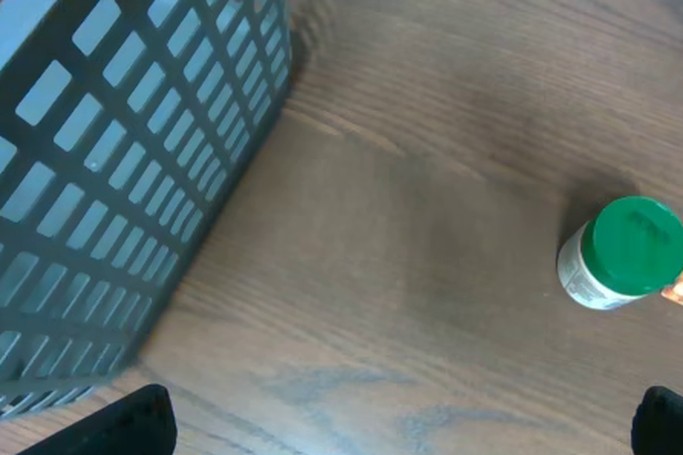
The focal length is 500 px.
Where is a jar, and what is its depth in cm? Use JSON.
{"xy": [622, 256], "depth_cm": 33.1}
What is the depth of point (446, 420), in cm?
37.8
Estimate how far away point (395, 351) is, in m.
0.39
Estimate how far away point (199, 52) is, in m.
0.28
